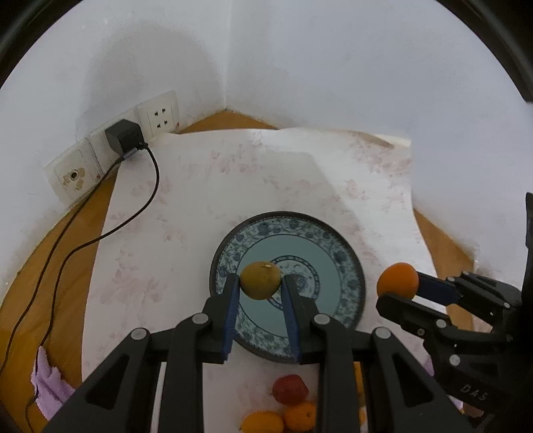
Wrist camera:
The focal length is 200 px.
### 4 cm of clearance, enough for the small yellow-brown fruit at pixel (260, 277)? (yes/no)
Yes.

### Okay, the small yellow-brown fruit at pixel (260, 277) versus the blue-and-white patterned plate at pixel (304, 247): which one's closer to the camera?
The small yellow-brown fruit.

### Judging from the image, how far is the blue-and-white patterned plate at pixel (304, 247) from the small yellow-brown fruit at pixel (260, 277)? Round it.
0.15 m.

